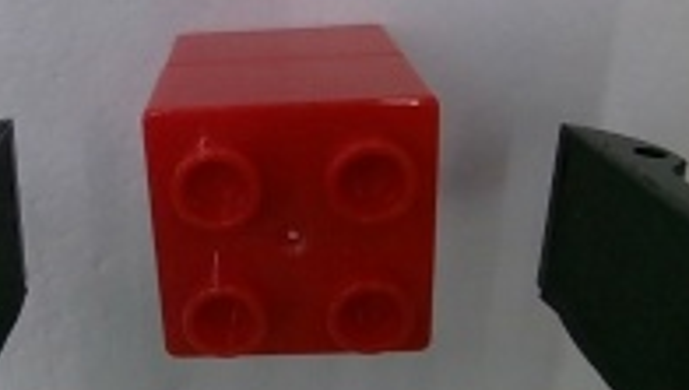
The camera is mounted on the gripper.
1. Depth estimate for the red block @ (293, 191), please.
81 mm
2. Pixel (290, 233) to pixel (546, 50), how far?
60 mm
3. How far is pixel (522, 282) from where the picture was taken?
139 mm
